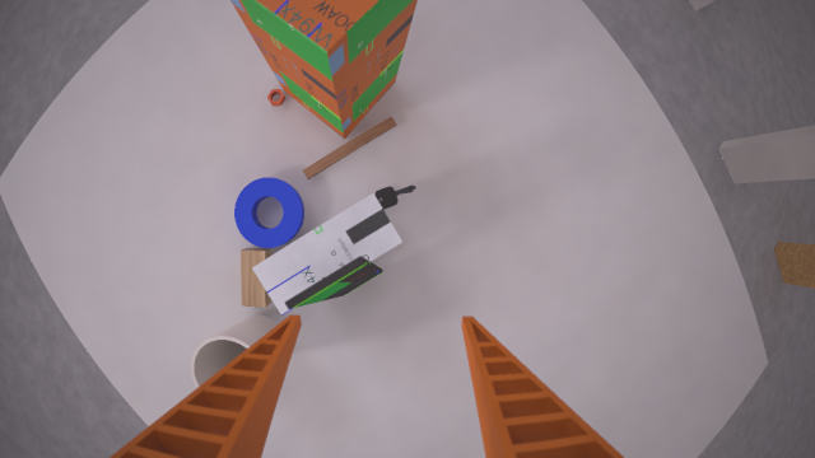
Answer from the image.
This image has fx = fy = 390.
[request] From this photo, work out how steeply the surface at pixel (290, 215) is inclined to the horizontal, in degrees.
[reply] 0
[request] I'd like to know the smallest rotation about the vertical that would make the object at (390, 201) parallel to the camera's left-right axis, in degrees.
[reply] 20
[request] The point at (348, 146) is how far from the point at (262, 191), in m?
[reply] 0.09
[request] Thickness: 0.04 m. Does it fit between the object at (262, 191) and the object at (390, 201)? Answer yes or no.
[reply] yes
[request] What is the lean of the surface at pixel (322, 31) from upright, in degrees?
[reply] 90
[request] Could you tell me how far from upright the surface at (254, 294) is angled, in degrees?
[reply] 90
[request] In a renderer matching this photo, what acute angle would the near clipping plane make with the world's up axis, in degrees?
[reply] 83
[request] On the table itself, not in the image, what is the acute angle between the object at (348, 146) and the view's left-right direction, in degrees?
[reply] 32
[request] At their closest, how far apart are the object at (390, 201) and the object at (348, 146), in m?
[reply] 0.05
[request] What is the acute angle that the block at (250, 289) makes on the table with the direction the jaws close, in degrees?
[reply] 88
